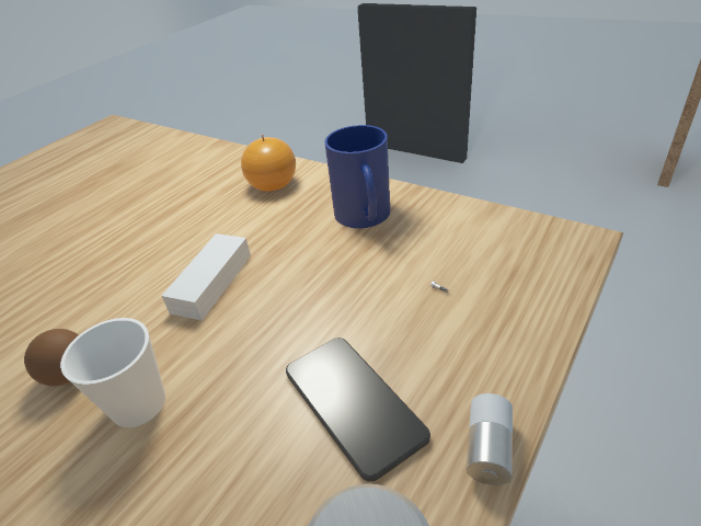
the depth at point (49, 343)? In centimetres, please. Maybe 46.6cm.
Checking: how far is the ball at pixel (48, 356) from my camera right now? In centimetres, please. Estimated at 46.1cm.
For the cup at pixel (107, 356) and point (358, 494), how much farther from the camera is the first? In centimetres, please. Looks like 19.5cm.
